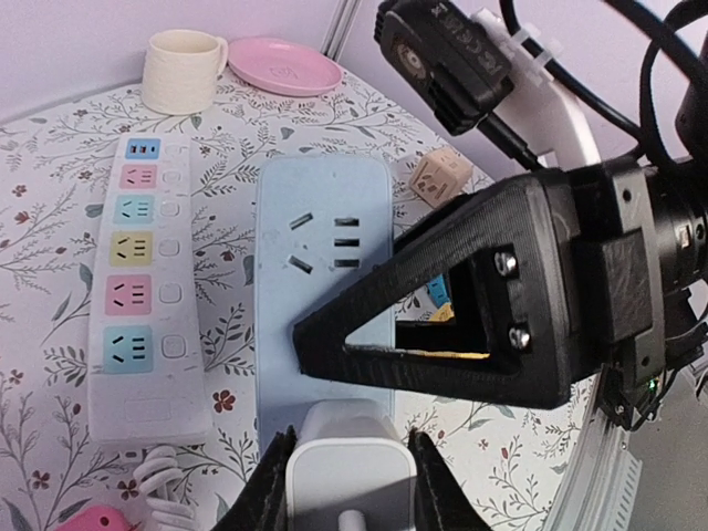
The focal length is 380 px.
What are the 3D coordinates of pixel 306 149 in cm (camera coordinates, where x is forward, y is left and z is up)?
(45.9, 5.5, 13.9)

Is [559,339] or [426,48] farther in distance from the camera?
[426,48]

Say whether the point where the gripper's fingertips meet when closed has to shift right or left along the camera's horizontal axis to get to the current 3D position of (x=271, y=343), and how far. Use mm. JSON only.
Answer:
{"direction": "left", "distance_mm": 25}

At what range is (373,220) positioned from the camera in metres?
0.118

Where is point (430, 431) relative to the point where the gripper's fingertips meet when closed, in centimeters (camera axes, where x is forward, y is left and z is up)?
(18.8, -6.5, -8.8)

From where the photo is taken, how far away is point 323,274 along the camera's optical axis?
11.5cm

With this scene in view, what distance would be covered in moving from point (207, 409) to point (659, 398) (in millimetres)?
595

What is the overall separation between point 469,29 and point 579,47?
54.4 centimetres

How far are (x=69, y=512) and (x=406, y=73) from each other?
0.304 metres

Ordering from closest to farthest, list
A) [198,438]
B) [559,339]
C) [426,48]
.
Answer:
[559,339], [426,48], [198,438]

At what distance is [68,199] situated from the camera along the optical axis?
11.32 inches

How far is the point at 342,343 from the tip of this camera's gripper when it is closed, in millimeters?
31

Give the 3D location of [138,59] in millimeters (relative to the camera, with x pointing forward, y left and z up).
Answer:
(442, 312, 297)

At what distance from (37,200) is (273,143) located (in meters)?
0.282

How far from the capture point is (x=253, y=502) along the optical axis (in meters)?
0.061

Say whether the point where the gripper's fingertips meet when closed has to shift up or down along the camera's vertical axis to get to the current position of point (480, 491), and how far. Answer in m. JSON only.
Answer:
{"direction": "down", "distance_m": 0.140}

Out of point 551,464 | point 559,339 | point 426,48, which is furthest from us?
point 551,464

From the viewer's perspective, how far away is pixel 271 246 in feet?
0.375

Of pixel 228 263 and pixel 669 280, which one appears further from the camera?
pixel 228 263

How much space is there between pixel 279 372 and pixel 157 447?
0.141 m

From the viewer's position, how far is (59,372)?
0.203 metres

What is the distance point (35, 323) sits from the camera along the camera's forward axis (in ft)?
0.702

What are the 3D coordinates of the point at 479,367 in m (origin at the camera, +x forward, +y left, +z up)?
(0.099, -0.036, -0.030)

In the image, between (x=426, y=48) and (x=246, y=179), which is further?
(x=246, y=179)

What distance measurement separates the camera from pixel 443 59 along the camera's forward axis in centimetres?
10.7

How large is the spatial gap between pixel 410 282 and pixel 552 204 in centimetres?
4.3

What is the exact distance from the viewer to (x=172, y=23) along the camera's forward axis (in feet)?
1.444
